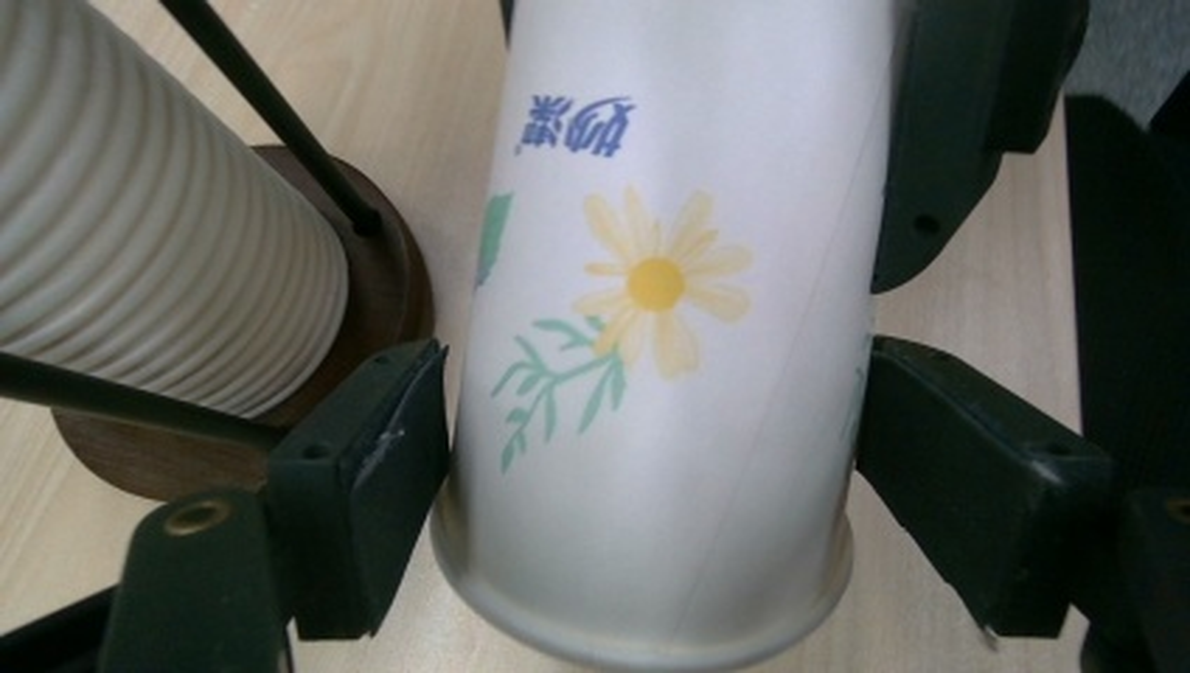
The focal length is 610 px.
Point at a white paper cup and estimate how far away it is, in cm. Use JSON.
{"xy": [641, 536], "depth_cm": 6.7}
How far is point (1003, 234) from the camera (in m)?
0.172
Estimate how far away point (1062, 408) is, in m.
0.153
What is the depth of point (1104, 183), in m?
0.206
